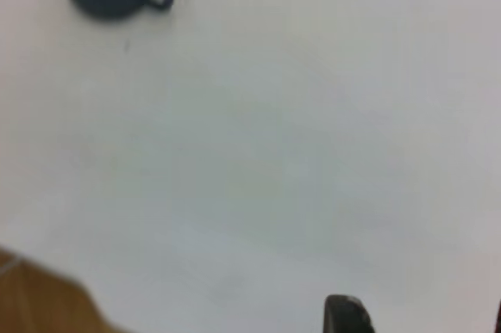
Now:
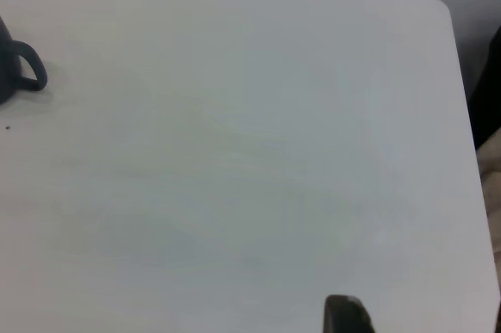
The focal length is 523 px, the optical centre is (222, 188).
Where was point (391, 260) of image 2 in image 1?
[482, 261]
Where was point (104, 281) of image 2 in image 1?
[185, 215]
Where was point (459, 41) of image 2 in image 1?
out of view
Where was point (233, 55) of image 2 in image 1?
[361, 10]
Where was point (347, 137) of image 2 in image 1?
[465, 121]
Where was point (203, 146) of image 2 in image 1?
[309, 102]
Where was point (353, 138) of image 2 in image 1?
[473, 124]
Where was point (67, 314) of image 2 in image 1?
[146, 238]
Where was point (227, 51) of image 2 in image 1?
[355, 4]
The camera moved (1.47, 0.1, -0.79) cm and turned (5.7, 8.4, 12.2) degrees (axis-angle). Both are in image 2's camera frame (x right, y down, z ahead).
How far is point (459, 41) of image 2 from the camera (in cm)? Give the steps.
In image 1: out of view, so can't triangulate
Depth by eye ≈ 86.5 cm
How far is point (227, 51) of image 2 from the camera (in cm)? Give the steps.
In image 1: (355, 4)
Lens distortion: small
With the camera's turn undone = (355, 4) rotated by (-5.7, -8.4, -12.2) degrees = (239, 49)
Shift in x = 239 − 227 = 12 px
Pixels from centre = 239 − 222 = 17 px
Depth = (focal length × move right − pixels from centre × move ahead) / shift = (523 × 1.47 − 17 × (-0.79)) / 12 = (768.81 − (-13.43)) / 12 = 782.24 / 12 = 65.2 cm
